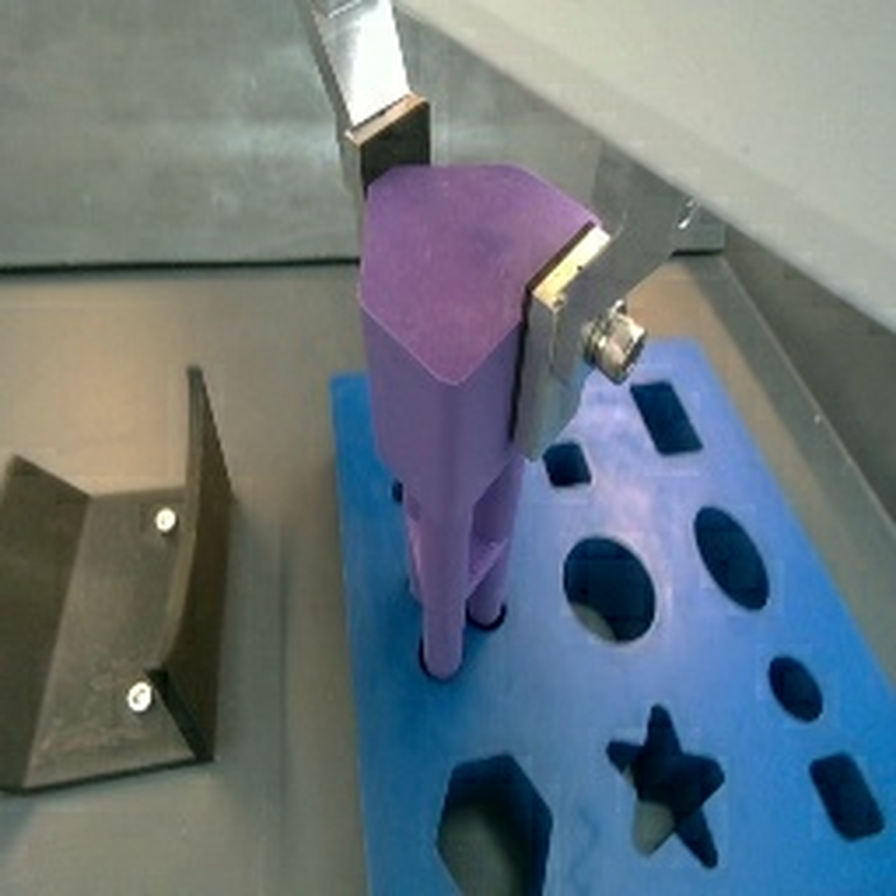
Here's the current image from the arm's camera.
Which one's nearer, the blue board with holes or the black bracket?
the blue board with holes
